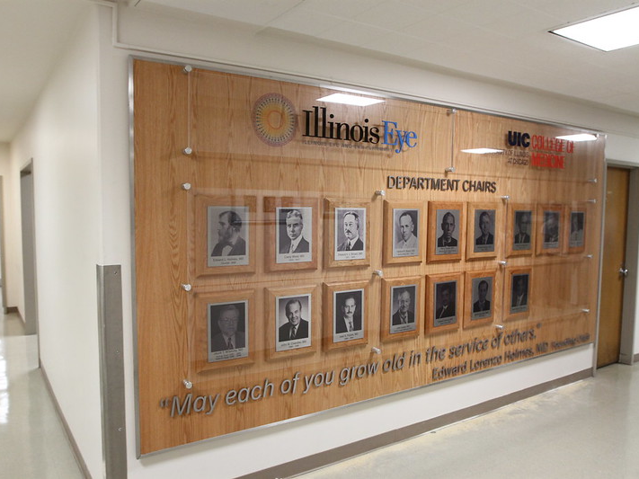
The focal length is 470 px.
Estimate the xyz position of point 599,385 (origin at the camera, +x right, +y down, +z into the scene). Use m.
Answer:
(2.91, 1.51, 4.92)

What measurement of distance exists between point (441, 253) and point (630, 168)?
3334mm

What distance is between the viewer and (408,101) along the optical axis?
3.48 m

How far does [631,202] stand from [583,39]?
346 cm

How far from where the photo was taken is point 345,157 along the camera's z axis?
10.4ft

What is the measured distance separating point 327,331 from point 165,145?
1566mm

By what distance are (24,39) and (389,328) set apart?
10.4 feet

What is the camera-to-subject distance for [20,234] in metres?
6.49

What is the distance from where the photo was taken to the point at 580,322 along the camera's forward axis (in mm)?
4876

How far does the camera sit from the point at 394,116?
3.41 meters

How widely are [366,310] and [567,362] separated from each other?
110 inches

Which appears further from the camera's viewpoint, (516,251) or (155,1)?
(516,251)

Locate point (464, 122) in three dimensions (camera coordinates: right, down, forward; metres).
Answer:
(1.17, -0.94, 3.81)

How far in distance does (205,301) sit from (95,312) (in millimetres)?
605

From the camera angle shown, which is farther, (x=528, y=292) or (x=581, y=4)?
(x=528, y=292)

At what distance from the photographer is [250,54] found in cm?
280

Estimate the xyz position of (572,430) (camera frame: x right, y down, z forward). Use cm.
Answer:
(206, 155, 386)

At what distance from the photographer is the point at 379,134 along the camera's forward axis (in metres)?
3.33

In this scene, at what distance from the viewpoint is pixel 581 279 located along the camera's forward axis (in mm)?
4861

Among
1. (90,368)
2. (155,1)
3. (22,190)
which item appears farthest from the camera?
(22,190)

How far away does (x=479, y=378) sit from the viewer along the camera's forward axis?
4074 mm

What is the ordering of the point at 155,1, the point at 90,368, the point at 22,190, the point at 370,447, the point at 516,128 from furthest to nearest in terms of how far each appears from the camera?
the point at 22,190 > the point at 516,128 > the point at 370,447 > the point at 90,368 > the point at 155,1
